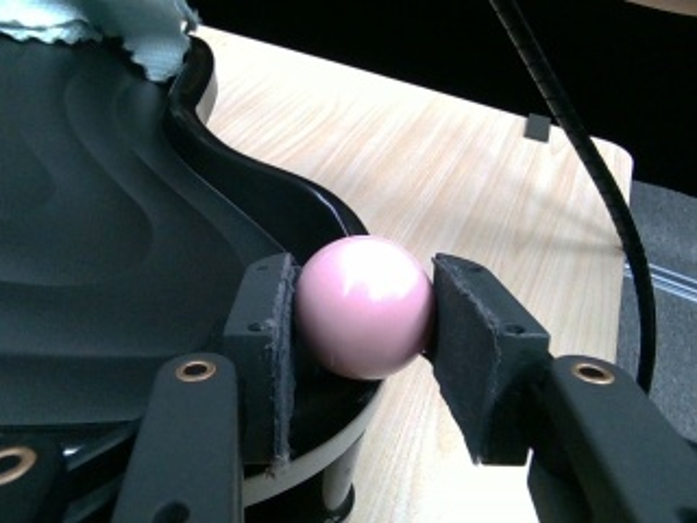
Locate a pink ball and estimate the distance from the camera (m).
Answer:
[362, 306], 0.091 m

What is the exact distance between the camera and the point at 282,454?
77 millimetres

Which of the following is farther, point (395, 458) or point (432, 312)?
point (395, 458)

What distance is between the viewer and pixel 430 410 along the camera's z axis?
235mm

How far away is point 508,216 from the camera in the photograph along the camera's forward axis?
13.89 inches

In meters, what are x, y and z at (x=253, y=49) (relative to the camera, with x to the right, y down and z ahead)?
(-0.106, -0.236, 0.520)

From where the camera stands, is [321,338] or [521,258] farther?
[521,258]

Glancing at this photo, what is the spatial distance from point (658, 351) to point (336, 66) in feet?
3.445

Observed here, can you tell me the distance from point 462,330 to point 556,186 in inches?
13.47

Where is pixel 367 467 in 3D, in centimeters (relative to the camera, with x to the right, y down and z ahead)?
(0.8, 9.2, 21.1)

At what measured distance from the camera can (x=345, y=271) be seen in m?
0.094

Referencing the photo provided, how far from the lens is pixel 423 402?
238 millimetres

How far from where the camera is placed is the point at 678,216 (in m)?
1.503

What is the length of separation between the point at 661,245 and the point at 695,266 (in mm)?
101

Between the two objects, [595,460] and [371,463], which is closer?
[595,460]

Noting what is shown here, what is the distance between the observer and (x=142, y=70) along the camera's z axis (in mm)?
251

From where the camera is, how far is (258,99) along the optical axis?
17.32 inches

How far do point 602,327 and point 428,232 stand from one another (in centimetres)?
12.1
